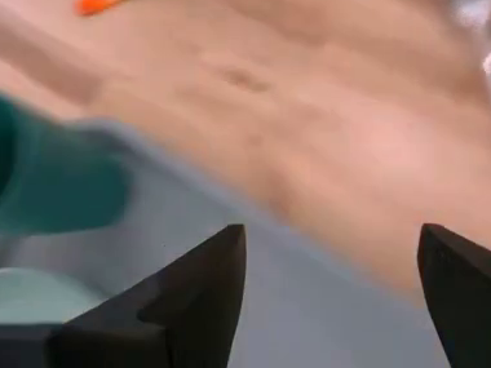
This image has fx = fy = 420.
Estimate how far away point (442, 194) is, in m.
0.255
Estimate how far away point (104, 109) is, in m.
0.340
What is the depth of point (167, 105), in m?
0.324
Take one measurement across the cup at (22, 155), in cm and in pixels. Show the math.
Actual size ≈ 7.2 cm
Endpoints: (21, 234), (24, 106)
Apparent size = √((24 − 21)² + (234 − 106)²) = 128 px
